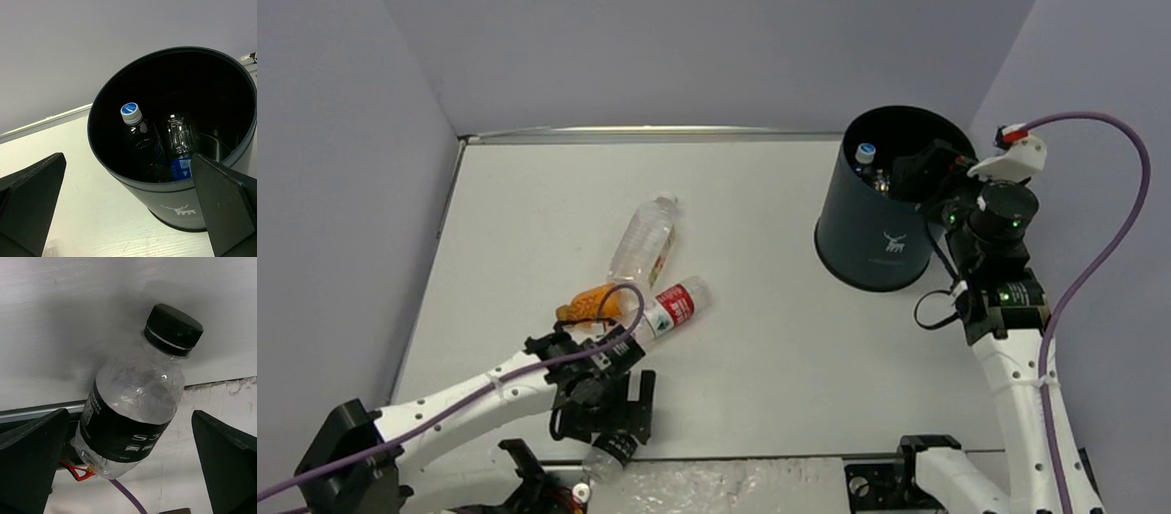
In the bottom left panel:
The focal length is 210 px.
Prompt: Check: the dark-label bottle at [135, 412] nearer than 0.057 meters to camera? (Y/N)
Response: N

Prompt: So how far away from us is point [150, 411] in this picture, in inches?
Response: 4.9 inches

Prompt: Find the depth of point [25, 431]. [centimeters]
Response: 10.2 centimeters

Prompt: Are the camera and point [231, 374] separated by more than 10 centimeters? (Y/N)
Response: Y

